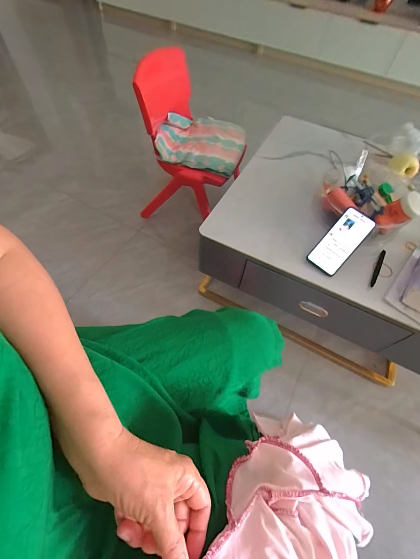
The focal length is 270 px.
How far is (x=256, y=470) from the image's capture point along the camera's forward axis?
0.292 metres

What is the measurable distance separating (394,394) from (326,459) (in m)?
0.691

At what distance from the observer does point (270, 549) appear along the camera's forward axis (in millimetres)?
243

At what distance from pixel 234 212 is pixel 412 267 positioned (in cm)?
46.2

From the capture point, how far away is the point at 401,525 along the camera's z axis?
0.598 metres

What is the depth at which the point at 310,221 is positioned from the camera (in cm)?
71.3

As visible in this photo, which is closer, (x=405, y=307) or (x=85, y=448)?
(x=85, y=448)

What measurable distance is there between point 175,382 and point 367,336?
0.532 metres

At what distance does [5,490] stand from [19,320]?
0.129m

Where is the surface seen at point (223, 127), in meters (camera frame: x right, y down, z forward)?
(0.051, -0.580, 1.010)

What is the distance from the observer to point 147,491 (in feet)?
0.696

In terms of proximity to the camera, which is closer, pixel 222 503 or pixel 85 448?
pixel 85 448

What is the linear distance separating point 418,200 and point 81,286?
1048mm

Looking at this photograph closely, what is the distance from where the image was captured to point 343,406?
2.645 feet

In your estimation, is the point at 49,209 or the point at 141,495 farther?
the point at 49,209

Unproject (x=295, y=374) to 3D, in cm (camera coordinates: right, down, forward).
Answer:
(27.6, 30.6, 85.3)

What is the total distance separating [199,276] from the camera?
102.5 centimetres

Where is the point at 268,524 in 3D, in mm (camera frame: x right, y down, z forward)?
(56, 236, 254)

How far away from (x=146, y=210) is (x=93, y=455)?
1032 mm

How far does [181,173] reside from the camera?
912 mm

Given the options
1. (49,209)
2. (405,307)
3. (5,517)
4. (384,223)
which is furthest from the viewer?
(49,209)

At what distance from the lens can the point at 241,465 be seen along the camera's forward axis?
299 mm

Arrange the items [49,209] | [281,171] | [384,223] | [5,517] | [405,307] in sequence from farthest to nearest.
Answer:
[49,209] → [281,171] → [384,223] → [405,307] → [5,517]
